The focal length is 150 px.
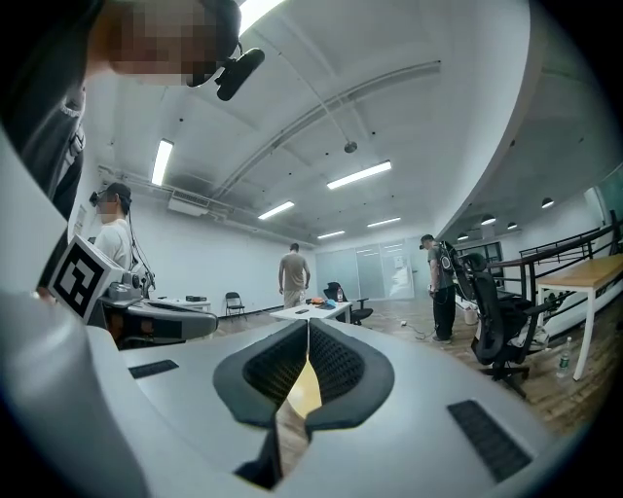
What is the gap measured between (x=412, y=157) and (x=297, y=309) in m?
4.09

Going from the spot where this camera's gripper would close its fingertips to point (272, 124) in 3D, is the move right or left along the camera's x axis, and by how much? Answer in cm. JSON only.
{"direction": "left", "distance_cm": 59.9}

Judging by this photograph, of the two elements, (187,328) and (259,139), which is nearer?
(187,328)

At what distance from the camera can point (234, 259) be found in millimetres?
4409

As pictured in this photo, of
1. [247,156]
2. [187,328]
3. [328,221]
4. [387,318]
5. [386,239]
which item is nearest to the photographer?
[187,328]

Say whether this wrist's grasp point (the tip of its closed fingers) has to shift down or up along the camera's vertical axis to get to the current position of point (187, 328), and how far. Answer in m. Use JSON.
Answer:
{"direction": "down", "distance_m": 0.033}

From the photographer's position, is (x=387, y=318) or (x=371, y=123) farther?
(x=387, y=318)

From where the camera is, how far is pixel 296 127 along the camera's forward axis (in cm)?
202.8

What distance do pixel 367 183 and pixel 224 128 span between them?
377.8 centimetres

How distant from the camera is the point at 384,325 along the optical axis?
274.3 cm

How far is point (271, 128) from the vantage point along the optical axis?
2023mm

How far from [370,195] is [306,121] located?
3484 mm

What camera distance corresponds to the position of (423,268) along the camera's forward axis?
4.67 metres

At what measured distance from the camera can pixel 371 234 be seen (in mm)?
6065

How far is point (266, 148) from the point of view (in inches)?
88.38

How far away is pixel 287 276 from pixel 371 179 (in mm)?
3488

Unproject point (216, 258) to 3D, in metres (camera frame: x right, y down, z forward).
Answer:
(-2.772, 0.332, 3.971)

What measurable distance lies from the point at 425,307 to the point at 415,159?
394.2 centimetres

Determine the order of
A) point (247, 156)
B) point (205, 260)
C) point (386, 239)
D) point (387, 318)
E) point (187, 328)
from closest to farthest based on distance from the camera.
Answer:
point (187, 328) → point (247, 156) → point (387, 318) → point (205, 260) → point (386, 239)

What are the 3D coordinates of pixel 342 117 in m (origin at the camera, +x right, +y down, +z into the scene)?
(0.559, -2.234, 2.016)

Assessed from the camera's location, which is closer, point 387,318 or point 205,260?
point 387,318

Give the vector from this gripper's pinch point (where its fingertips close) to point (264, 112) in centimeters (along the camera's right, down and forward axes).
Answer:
(-67.8, -209.7, 160.9)

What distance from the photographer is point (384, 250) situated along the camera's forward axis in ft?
18.62

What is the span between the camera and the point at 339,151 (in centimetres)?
282.8

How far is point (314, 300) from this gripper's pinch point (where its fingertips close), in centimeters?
198.0

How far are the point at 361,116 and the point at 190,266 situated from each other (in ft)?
16.89

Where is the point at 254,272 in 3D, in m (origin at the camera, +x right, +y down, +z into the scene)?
(-1.907, 0.893, 4.894)
